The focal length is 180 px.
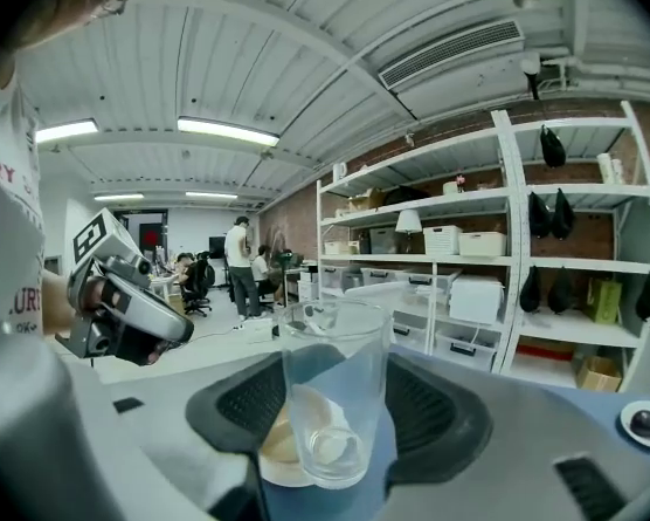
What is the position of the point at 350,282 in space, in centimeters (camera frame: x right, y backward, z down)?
(25.4, -176.3, 22.6)

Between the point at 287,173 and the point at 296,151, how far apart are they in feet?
3.15

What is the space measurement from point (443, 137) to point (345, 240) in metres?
1.85

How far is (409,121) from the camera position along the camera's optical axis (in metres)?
1.58

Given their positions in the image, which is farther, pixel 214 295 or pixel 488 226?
pixel 214 295

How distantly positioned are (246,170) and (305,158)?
1.33 meters

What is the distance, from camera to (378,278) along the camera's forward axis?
152.7 centimetres

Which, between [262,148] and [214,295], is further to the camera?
[214,295]

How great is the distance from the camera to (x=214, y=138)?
2061 mm

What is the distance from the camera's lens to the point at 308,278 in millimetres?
2640

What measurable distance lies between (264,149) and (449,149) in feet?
8.37

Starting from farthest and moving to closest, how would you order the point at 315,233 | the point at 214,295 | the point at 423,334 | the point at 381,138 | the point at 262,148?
1. the point at 214,295
2. the point at 315,233
3. the point at 262,148
4. the point at 381,138
5. the point at 423,334

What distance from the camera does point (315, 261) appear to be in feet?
9.30

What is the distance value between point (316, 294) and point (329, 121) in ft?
8.02

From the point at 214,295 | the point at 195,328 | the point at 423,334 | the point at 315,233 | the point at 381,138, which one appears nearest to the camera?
the point at 423,334

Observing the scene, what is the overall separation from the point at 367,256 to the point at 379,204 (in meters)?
0.55

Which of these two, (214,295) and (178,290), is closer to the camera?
(178,290)

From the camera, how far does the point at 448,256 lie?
1027mm

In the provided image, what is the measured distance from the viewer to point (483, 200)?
87.3 cm

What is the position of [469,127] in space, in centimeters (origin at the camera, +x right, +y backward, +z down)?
(140.7, -119.1, -135.1)

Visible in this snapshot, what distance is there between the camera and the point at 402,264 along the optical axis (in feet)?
5.89

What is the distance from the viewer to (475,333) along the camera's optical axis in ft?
2.83

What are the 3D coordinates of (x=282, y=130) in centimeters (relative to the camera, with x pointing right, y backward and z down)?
(-63.0, -218.9, -185.2)
